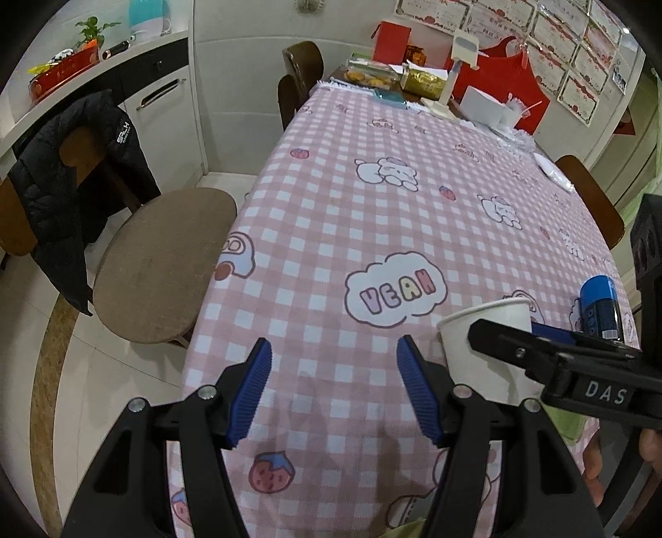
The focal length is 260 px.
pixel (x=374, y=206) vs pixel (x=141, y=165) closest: Pixel (x=374, y=206)
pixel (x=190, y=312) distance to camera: 45 cm
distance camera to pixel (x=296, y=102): 48 cm
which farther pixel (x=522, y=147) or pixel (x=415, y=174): Pixel (x=522, y=147)
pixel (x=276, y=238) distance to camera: 20 cm
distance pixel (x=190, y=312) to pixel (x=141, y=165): 46 cm
